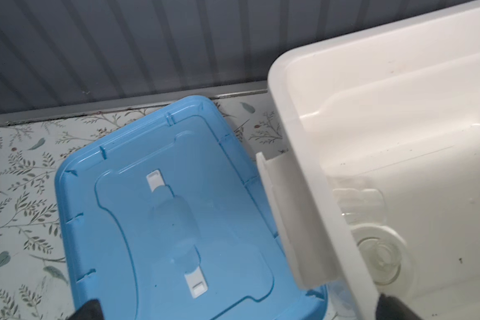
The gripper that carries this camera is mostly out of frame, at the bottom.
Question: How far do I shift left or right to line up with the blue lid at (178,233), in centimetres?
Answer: left: 7.2 centimetres

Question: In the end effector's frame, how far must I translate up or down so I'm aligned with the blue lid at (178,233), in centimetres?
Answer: down: 14.5 centimetres

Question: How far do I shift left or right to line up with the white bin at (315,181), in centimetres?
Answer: right: 4.8 centimetres

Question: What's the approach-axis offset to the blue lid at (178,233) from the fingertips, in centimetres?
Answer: 20.3 centimetres

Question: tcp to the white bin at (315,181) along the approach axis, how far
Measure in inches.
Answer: 3.4 inches

